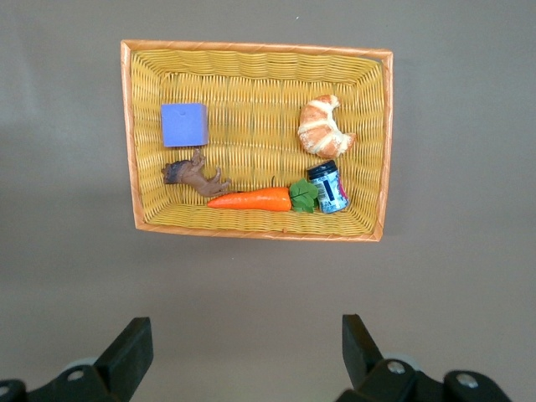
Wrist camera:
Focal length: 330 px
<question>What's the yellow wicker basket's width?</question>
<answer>About 0.395 m</answer>
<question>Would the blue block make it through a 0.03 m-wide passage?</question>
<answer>No</answer>
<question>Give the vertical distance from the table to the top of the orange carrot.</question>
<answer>About 0.033 m</answer>
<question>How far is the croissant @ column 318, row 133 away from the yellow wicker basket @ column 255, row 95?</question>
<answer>About 0.125 m</answer>
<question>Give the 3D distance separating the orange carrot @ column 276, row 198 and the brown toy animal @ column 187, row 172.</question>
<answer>About 0.151 m</answer>
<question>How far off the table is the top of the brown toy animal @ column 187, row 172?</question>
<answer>About 0.029 m</answer>
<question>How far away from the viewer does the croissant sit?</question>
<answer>About 0.502 m</answer>
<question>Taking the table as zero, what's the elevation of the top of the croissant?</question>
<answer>About 0.040 m</answer>
